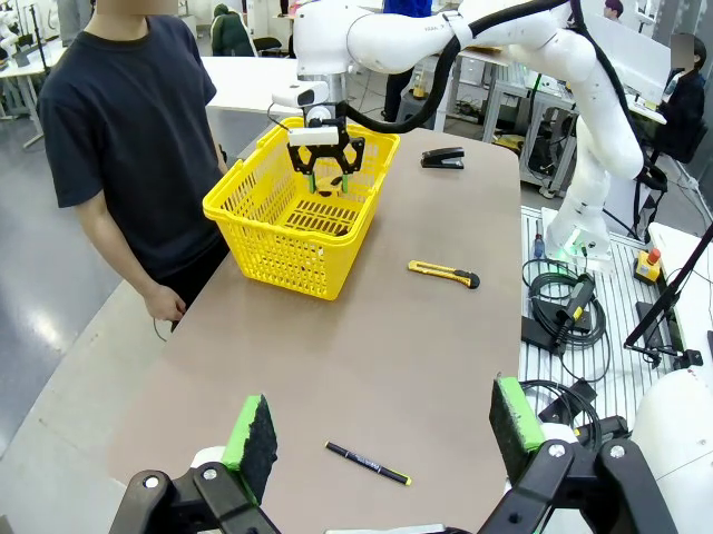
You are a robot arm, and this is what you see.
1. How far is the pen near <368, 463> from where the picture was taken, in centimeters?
about 52.6 centimeters
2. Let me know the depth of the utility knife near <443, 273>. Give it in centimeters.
about 77.9 centimeters
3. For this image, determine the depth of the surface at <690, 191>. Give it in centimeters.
about 296.7 centimeters
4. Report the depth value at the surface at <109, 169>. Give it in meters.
about 0.654 meters
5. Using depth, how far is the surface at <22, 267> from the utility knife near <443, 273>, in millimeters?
about 2574 millimeters
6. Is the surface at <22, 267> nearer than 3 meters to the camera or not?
yes
